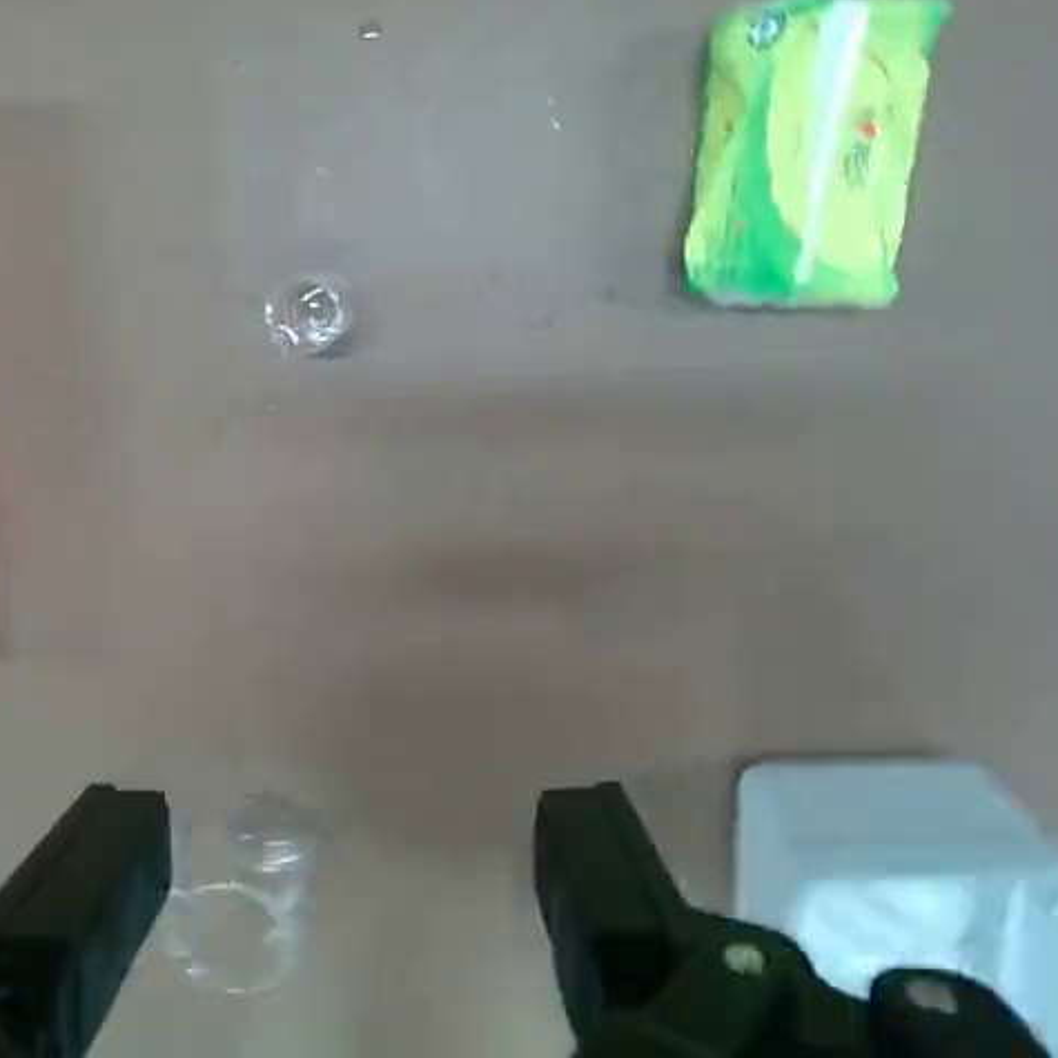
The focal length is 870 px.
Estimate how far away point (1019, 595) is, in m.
0.493
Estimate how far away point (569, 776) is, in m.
0.554
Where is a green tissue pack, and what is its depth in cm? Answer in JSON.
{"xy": [814, 99], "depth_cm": 37.5}
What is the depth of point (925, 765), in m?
0.515
